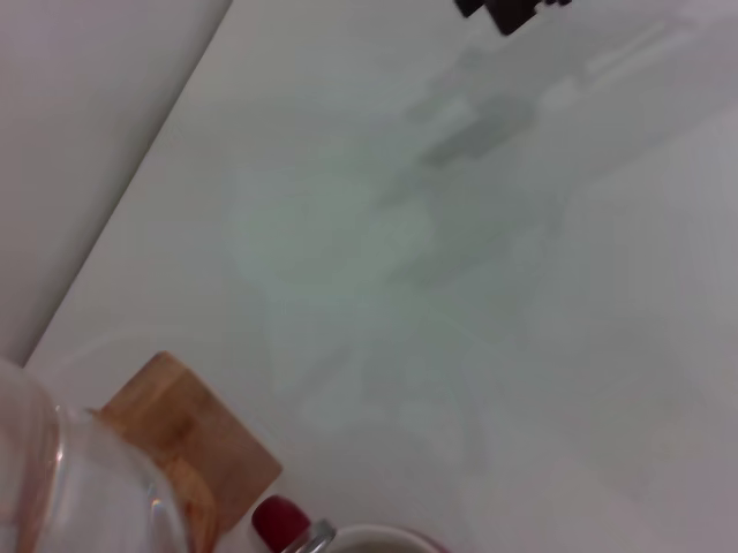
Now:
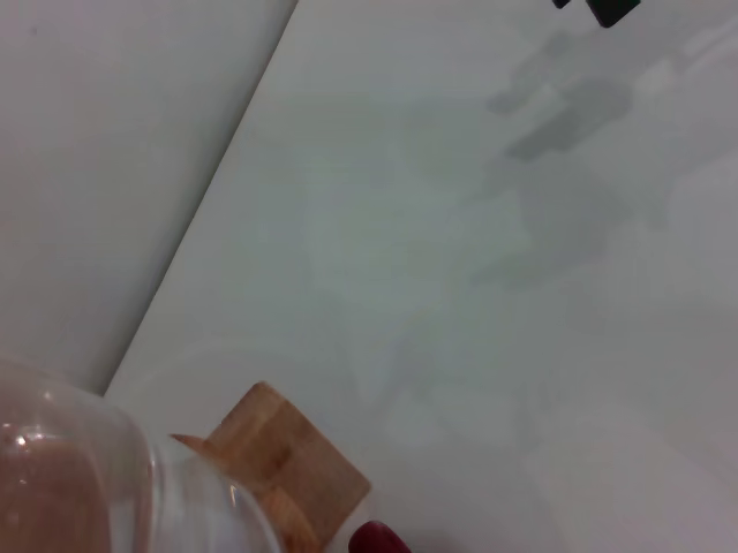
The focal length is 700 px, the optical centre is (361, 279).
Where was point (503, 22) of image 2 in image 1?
[423, 38]
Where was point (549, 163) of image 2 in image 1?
[460, 169]
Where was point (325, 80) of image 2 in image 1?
[253, 84]
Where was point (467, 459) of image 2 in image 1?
[372, 443]
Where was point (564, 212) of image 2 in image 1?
[471, 215]
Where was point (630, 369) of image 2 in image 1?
[524, 359]
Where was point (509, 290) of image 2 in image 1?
[418, 286]
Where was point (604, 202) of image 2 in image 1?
[508, 206]
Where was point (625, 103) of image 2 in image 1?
[530, 117]
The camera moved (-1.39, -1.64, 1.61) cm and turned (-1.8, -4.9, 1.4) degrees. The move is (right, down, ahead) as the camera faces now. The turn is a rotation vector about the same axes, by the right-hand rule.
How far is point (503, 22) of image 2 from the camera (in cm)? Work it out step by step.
In image 1: (423, 38)
Lens distortion: small
With the camera's turn undone = (423, 38) rotated by (1.8, 4.9, -1.4) degrees = (479, 8)
Parallax in x = 479 - 503 = -24 px
Pixels from centre = 479 - 361 = 118 px
Depth = (focal length * move right - pixels from centre * move ahead) / parallax = (700 * (-1.39) - 118 * 1.61) / (-24) = (-973 - 189.98) / (-24) = -1162.98 / (-24) = 48.5 cm
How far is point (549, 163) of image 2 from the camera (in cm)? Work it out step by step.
In image 1: (460, 169)
Lens distortion: small
With the camera's turn undone = (460, 169) rotated by (1.8, 4.9, -1.4) degrees = (520, 141)
Parallax in x = 520 - 549 = -29 px
Pixels from centre = 520 - 361 = 159 px
Depth = (focal length * move right - pixels from centre * move ahead) / parallax = (700 * (-1.39) - 159 * 1.61) / (-29) = (-973 - 255.99) / (-29) = -1228.99 / (-29) = 42.4 cm
